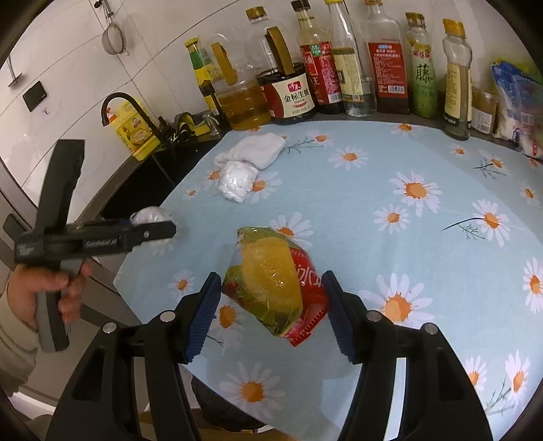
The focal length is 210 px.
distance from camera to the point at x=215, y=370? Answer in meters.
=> approximately 0.147 m
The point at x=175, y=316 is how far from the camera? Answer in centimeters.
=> approximately 7.2 cm
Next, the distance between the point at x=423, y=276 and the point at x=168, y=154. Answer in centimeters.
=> approximately 72.2 cm
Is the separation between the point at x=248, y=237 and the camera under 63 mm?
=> no
